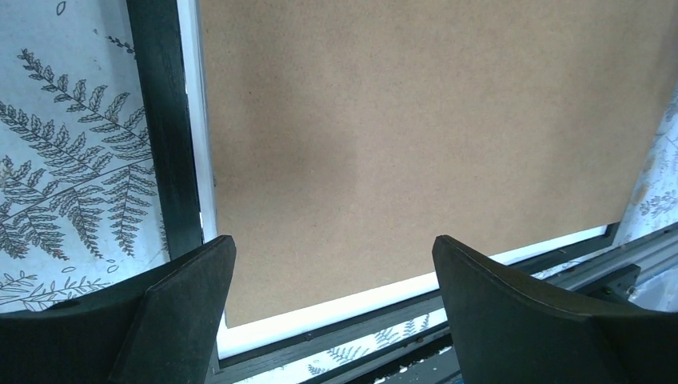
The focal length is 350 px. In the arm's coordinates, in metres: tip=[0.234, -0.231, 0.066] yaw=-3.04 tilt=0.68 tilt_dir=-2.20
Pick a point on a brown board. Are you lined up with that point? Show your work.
Brown board: pixel (420, 119)
Where the gripper would land if lowered vertically: (295, 200)
Gap right in the picture ~ 0.082 m
Gap up in the picture ~ 0.038 m
Picture right, in the arm's axes = (cos(yaw), sin(yaw)) = (cos(-3.04), sin(-3.04)) = (-0.995, -0.101)
Picture up, in the arm's axes = (-sin(yaw), cos(yaw)) = (0.101, -0.995)
Move = gap right * picture right + gap up * picture up = 0.082 * (-0.995, -0.101) + 0.038 * (0.101, -0.995) = (-0.078, -0.046) m
Goal = tip + move = (0.234, -0.231) + (-0.078, -0.046) = (0.156, -0.277) m
Distance to move = sqrt((-0.078)**2 + (-0.046)**2) = 0.091 m
Lined up (within 0.02 m)? 0.091 >= 0.02, so no
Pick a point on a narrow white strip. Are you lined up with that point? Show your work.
Narrow white strip: pixel (243, 338)
Where the gripper would land if lowered vertically: (295, 200)
Gap right in the picture ~ -0.036 m
Gap up in the picture ~ -0.087 m
Picture right, in the arm's axes = (cos(yaw), sin(yaw)) = (cos(-3.04), sin(-3.04)) = (-0.995, -0.101)
Picture up, in the arm's axes = (-sin(yaw), cos(yaw)) = (0.101, -0.995)
Move = gap right * picture right + gap up * picture up = -0.036 * (-0.995, -0.101) + (-0.087) * (0.101, -0.995) = (0.027, 0.090) m
Goal = tip + move = (0.234, -0.231) + (0.027, 0.090) = (0.261, -0.141) m
Distance to move = sqrt(0.027**2 + 0.090**2) = 0.094 m
Lined up (within 0.02 m)? 0.094 >= 0.02, so no
